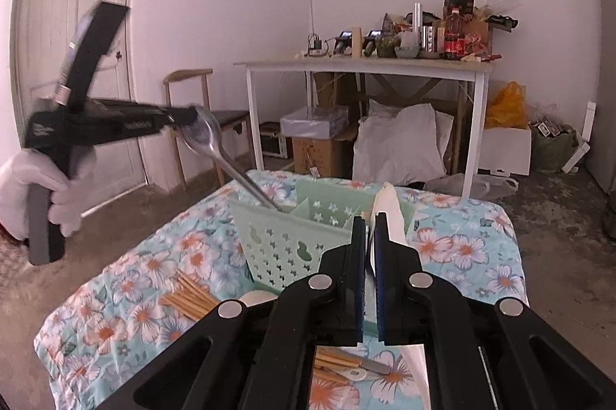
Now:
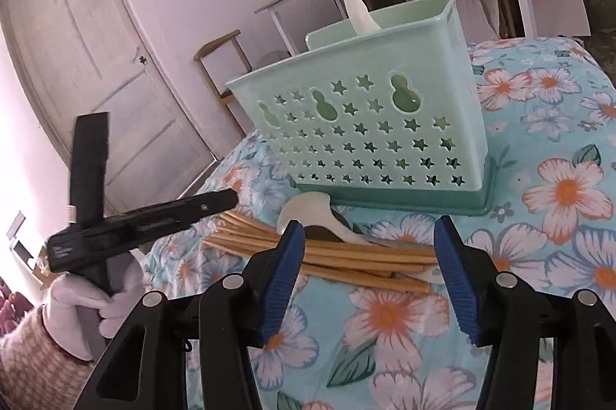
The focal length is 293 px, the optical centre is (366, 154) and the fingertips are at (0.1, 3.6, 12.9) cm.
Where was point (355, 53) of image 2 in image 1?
[339, 236]
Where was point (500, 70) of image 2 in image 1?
[431, 229]
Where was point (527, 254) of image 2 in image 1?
[414, 372]
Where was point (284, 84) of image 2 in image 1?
[278, 226]
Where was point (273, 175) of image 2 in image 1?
[231, 262]
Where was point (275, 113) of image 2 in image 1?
[261, 237]
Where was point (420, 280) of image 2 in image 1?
[341, 375]
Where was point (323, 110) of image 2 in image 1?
[301, 253]
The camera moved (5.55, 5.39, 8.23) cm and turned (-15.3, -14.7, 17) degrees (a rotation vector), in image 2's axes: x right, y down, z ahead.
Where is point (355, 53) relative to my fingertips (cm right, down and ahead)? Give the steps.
In image 1: (339, 236)
Lens distortion: too large to triangulate
Estimated depth ~ 15.2 cm
Right of the camera ~ -0.6 cm
Down from the camera ~ -5.5 cm
From the fingertips = (right, down, depth) - fingertips = (-0.6, -5.5, 15.2) - (0.1, 3.6, 12.9) = (-0.7, -9.1, 2.3) cm
Between the fingers? no
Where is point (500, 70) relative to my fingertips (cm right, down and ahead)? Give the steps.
In image 1: (431, 229)
Lens distortion: too large to triangulate
Estimated depth ~ 29.7 cm
Right of the camera ~ 15.2 cm
Down from the camera ~ -9.6 cm
From the fingertips = (right, down, depth) - fingertips = (15.2, -9.6, 29.7) - (0.1, 3.6, 12.9) = (15.1, -13.2, 16.8) cm
Between the fingers? no
